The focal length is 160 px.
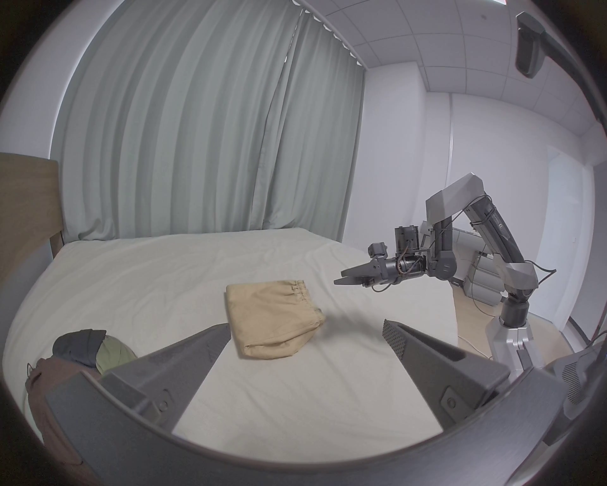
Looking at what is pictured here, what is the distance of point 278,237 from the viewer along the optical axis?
125.8 cm

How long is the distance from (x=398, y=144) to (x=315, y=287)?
2181 mm

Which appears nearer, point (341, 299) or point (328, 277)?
point (341, 299)

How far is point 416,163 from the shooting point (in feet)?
5.850

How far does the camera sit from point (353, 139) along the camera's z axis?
1901 mm

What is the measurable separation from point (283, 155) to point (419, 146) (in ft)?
6.197

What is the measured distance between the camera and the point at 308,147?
4.847 feet

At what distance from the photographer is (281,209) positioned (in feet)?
5.016

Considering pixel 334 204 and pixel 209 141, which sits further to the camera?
pixel 334 204

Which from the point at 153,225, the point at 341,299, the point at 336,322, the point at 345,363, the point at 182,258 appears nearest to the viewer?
the point at 345,363

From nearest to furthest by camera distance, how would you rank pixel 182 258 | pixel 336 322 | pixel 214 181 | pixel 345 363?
pixel 345 363 < pixel 336 322 < pixel 182 258 < pixel 214 181

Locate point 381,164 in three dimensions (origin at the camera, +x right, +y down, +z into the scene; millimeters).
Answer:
(1030, -1047, 1909)

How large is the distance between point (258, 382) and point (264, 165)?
1354mm

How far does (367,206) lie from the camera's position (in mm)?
2100

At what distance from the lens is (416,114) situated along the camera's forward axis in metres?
1.505

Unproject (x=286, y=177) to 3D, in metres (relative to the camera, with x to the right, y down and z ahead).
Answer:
(-0.156, -0.600, 1.437)

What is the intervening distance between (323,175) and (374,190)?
769mm

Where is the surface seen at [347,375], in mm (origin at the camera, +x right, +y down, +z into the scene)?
(95, 282, 285)

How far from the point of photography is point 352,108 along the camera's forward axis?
1.707 meters

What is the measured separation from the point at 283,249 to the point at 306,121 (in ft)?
4.167

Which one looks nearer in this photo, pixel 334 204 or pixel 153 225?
pixel 153 225

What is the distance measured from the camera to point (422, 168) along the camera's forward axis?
1.967 m

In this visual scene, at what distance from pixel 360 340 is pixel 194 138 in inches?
53.16
